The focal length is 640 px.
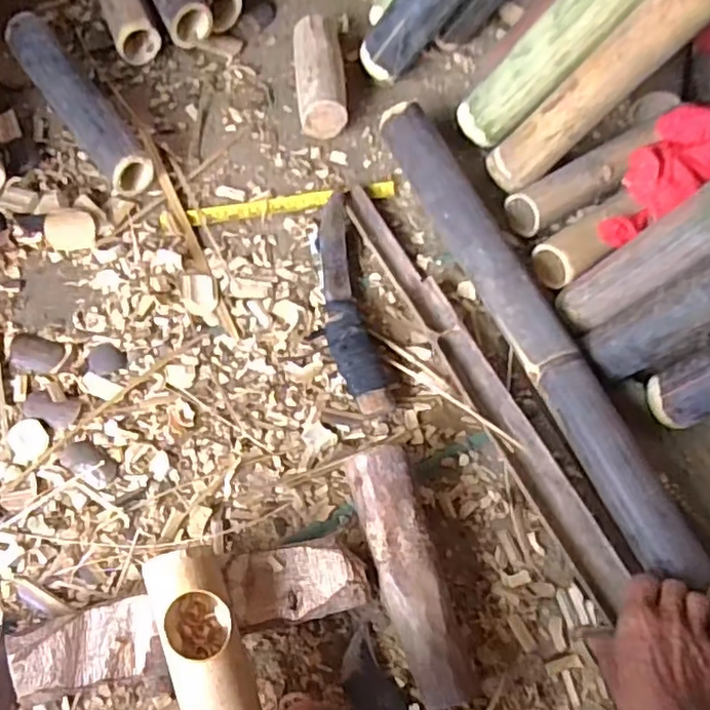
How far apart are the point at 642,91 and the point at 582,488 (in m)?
0.538

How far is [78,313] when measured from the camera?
717 mm

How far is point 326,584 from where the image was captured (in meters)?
0.572

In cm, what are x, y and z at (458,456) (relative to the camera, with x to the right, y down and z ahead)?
(10.8, 11.6, 72.4)

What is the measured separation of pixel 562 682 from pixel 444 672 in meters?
0.142

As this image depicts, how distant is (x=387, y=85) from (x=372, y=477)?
0.557m

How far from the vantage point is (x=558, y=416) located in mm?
731

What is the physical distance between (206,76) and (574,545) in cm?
74.2

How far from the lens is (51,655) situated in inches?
19.17

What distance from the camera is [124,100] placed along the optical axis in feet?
2.843

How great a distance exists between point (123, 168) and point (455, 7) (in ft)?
1.445

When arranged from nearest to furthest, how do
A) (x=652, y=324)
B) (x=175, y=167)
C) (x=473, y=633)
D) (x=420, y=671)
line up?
1. (x=420, y=671)
2. (x=473, y=633)
3. (x=652, y=324)
4. (x=175, y=167)

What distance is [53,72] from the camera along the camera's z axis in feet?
2.599

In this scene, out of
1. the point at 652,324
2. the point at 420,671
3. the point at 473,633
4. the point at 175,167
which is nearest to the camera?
the point at 420,671

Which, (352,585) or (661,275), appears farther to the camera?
(661,275)

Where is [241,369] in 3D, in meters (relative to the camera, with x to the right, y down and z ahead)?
(-0.130, 0.020, 0.723)

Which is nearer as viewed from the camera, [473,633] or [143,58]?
[473,633]

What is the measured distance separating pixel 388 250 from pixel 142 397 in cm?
34.2

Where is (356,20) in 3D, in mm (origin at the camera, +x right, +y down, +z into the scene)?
(-11, -446, 1005)

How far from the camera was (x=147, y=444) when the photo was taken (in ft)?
2.135

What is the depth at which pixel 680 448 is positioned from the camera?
0.775 meters

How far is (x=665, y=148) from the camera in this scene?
33.62 inches
